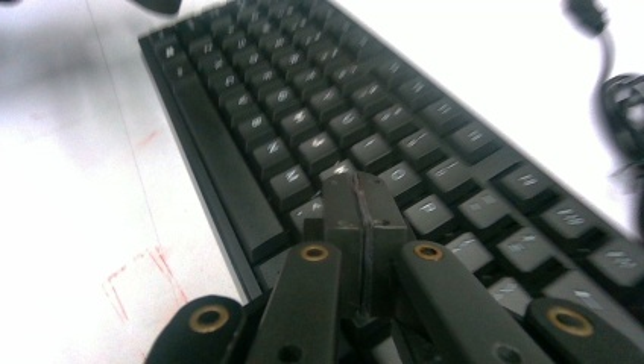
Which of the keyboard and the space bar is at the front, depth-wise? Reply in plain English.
For the keyboard versus the space bar, closer to the camera is the space bar.
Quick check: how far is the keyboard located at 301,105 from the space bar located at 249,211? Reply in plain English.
Measured point to point, the keyboard located at 301,105 and the space bar located at 249,211 are 6cm apart.
